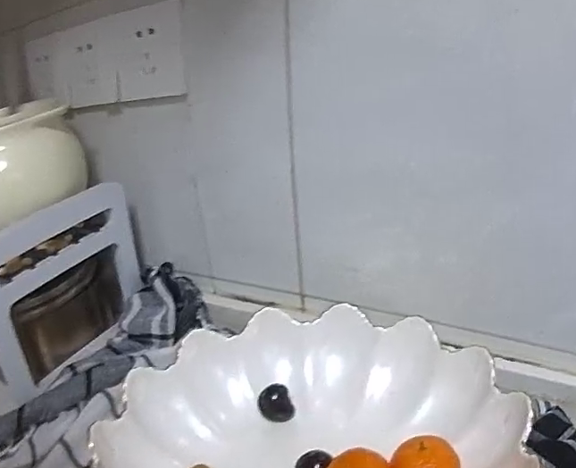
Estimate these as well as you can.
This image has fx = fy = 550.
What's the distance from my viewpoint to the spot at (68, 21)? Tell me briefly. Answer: It's about 539mm away.
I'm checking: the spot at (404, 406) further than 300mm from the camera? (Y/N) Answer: Y
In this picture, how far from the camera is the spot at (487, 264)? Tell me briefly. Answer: The spot at (487, 264) sits about 391mm away.
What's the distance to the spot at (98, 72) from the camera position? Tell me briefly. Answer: 532mm.
